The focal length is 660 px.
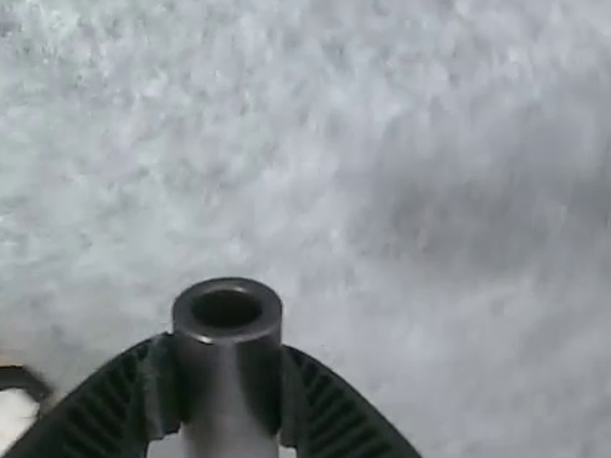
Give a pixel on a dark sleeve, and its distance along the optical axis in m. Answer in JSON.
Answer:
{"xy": [225, 413], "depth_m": 0.118}

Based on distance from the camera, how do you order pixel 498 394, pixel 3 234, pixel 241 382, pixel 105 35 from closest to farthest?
pixel 241 382, pixel 105 35, pixel 3 234, pixel 498 394

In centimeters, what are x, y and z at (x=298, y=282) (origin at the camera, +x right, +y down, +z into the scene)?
(-0.2, 1.6, 19.6)

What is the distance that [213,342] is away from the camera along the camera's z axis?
111 mm

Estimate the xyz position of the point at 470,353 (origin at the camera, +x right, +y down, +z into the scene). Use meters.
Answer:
(0.051, 0.038, 0.206)

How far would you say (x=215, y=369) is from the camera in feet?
0.372

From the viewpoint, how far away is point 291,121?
0.171m

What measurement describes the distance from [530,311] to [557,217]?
3.1cm

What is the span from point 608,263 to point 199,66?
0.123 metres

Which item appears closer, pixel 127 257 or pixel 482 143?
pixel 482 143

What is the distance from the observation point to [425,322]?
201 millimetres

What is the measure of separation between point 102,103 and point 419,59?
8.0cm

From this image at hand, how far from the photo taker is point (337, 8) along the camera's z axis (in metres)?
0.157

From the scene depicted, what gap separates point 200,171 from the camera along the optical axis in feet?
0.586

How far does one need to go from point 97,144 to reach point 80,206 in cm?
2.1

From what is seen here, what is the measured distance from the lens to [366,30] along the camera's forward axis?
6.27 inches

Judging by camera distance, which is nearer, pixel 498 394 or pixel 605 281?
pixel 605 281

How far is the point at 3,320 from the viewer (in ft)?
0.678
